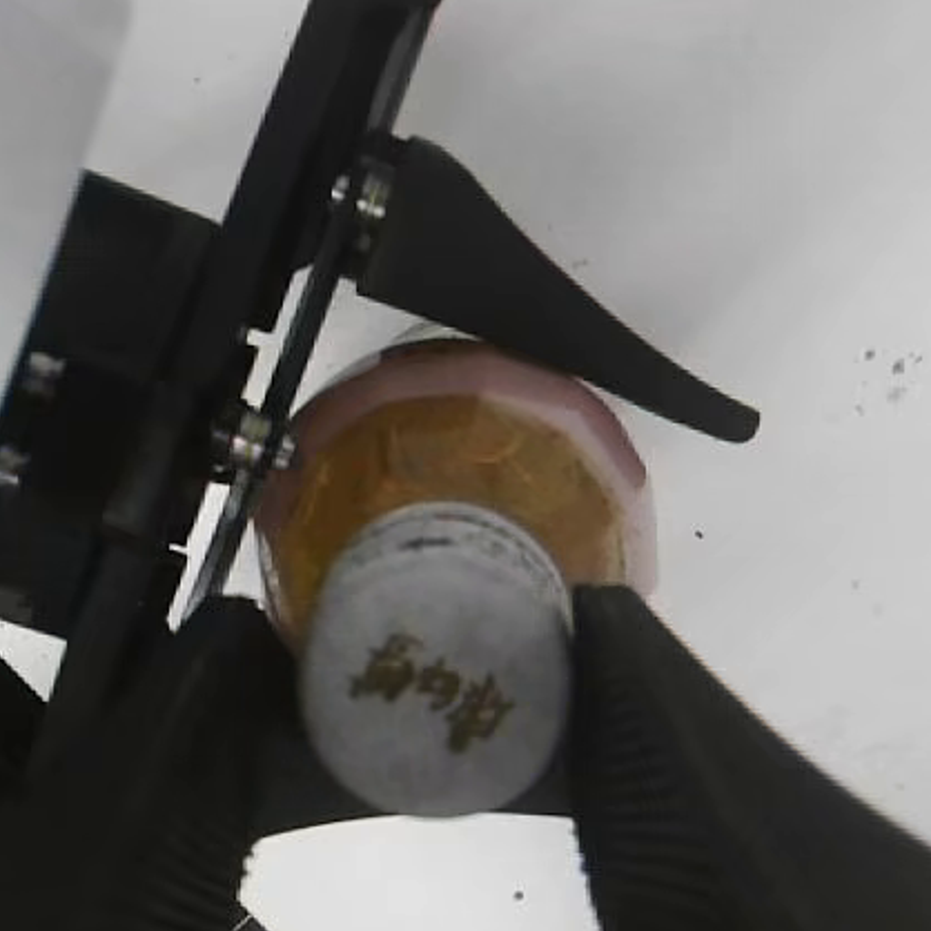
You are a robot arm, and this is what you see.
Prompt: how far away is the grey-white cap from the camera in this shot
Answer in m. Return JSON.
Response: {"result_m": 0.108}

Prompt: Can the hand, opened 0.059 m, get around the grey-white cap? Return JSON.
Response: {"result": true}

